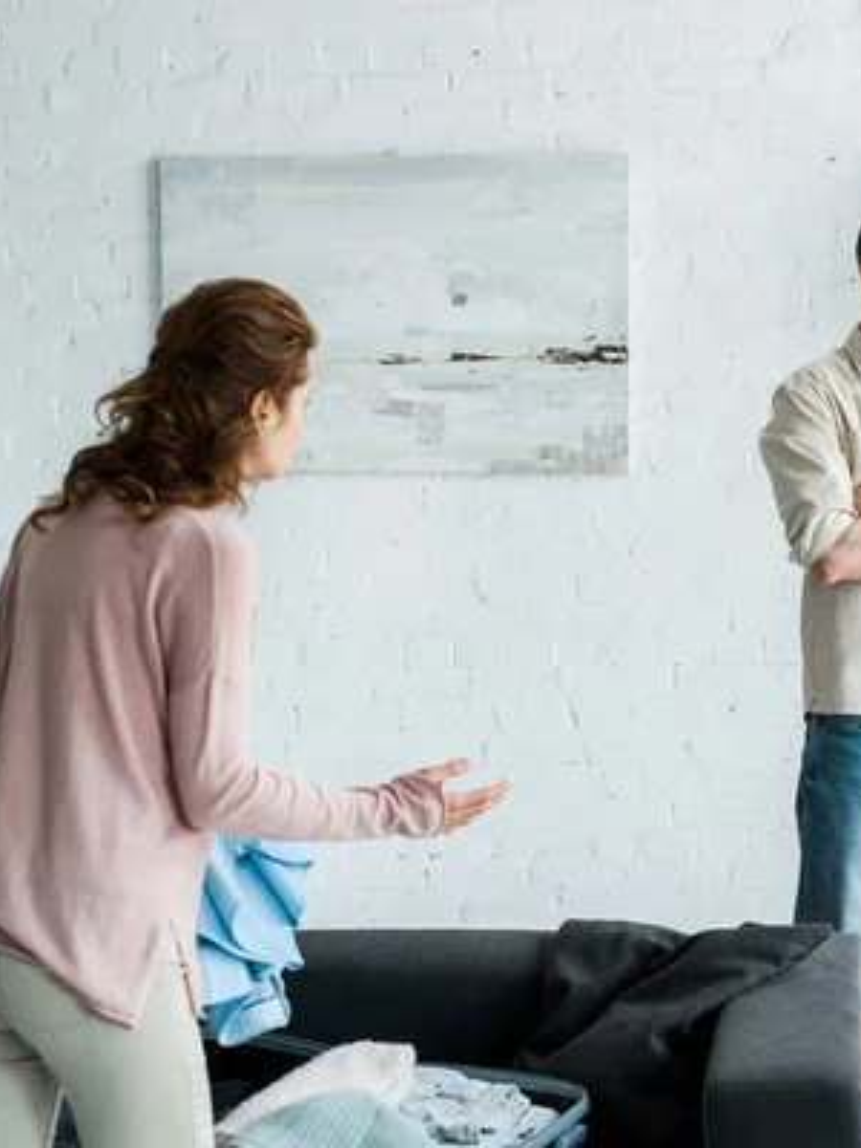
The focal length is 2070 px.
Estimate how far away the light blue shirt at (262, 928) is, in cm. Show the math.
Edge pixels: (256, 841), (235, 1047)
Real size ≈ 25.5 cm
Apparent size = √((256 - 235)² + (1047 - 841)²) = 207 px
Distance = focal length × real size / apparent size = 2070 × 25.5 / 207 = 255.0 cm
